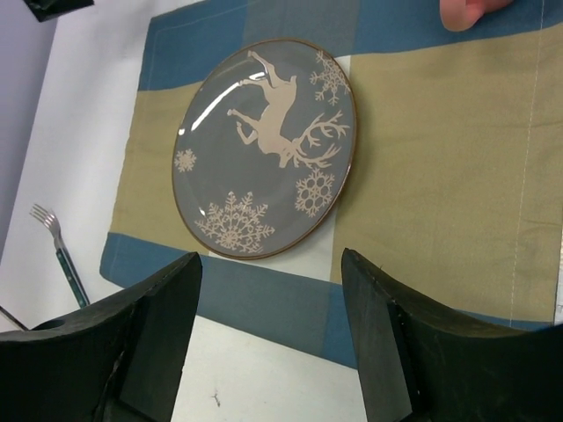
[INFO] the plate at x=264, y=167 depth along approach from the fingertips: 0.165 meters
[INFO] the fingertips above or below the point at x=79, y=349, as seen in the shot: above
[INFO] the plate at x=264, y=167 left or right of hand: left
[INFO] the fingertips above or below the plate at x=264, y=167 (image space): below
